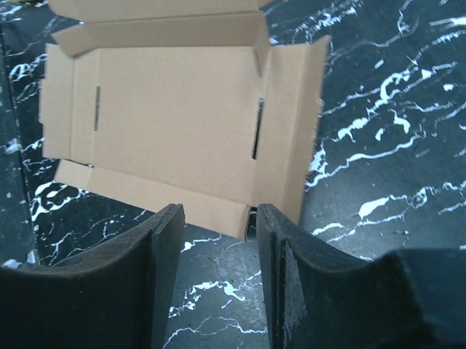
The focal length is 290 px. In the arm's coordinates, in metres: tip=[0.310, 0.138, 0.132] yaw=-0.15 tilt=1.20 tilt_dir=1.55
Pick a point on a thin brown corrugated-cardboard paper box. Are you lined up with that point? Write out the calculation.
Thin brown corrugated-cardboard paper box: at (154, 85)
Where the gripper would land if it went straight down: (259, 233)
Gap right in the picture ≈ -0.091 m
Gap up in the picture ≈ 0.141 m
Picture right, in the arm's axes = (cos(yaw), sin(yaw)) = (cos(-0.15), sin(-0.15)) = (0.989, -0.149)
Picture up, in the arm's axes = (-sin(yaw), cos(yaw)) = (0.149, 0.989)
Move = gap right × picture right + gap up × picture up = -0.091 × (0.989, -0.149) + 0.141 × (0.149, 0.989) = (-0.069, 0.153) m
New position = tip + move = (0.310, 0.138) + (-0.069, 0.153) = (0.241, 0.291) m
Length of the move = √((-0.069)² + 0.153²) = 0.168 m
Lined up (within 0.02 m)? 0.168 ≥ 0.02, so no
